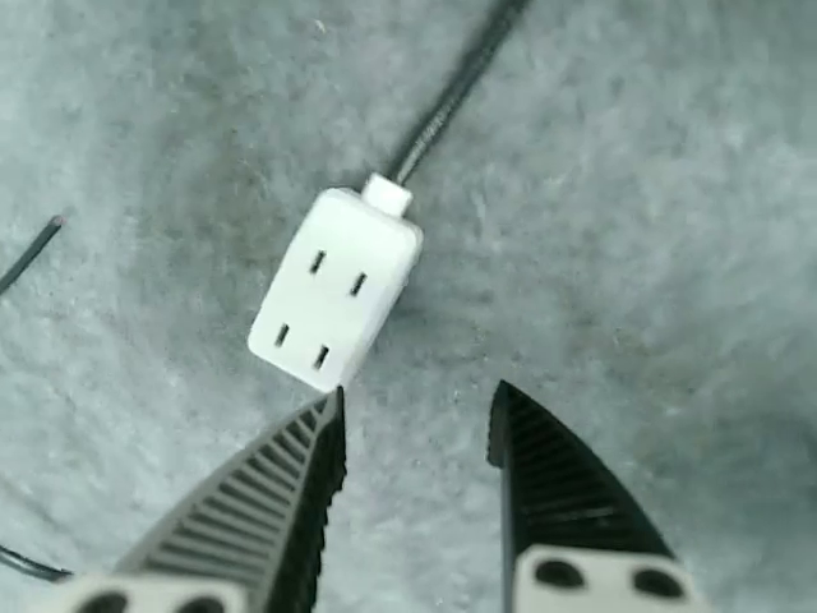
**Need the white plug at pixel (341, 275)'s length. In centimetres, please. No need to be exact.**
Around 6 cm long.

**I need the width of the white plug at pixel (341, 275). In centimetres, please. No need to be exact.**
3 cm, roughly.

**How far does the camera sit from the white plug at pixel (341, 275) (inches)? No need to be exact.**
The depth is 6 in.

